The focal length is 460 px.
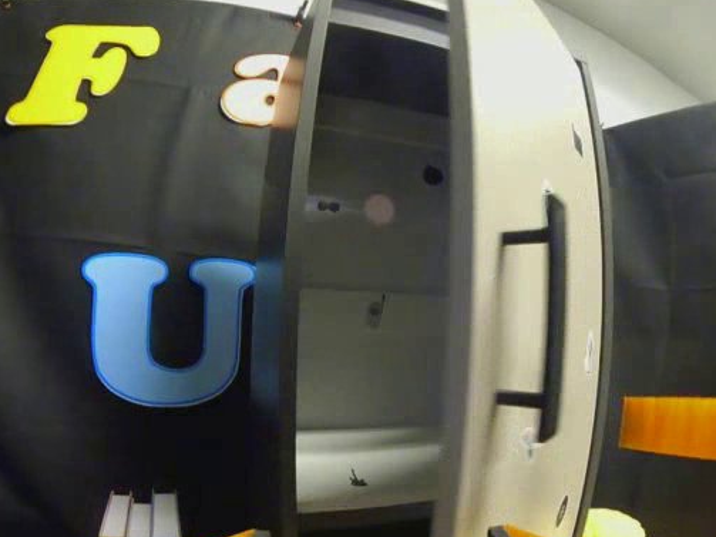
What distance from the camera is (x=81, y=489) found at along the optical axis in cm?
63.6

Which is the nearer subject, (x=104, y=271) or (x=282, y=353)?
(x=282, y=353)

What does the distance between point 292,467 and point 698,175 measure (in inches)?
57.81

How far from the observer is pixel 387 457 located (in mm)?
525

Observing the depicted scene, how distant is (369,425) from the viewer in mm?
693

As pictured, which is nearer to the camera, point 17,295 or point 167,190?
point 17,295

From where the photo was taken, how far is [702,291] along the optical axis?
1.07m

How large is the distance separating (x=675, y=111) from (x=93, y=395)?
6.112 feet

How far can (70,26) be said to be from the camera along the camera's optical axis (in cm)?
74.1

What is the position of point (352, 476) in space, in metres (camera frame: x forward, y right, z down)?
(0.448, -0.008, 0.256)

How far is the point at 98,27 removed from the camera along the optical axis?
77.6 centimetres

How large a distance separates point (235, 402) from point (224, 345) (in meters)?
0.12

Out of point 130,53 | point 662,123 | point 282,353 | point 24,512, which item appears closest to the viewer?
point 282,353

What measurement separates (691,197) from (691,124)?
295mm

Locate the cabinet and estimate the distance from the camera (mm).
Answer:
[353, 271], 720 mm

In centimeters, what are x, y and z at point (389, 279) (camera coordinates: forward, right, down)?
(73.6, 5.1, 2.1)

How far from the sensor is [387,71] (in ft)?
2.06

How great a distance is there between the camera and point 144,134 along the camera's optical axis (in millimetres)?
806
